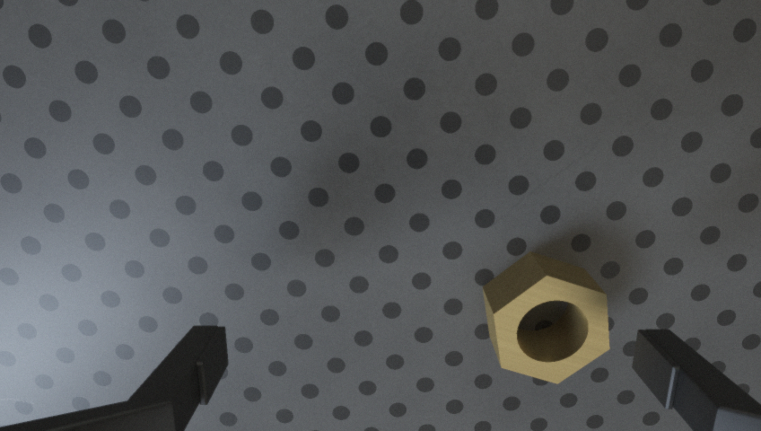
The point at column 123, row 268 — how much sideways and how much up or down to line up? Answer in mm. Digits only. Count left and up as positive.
74, 9

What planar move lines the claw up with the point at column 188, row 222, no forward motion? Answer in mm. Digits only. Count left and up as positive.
57, 21

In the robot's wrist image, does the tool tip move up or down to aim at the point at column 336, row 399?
down

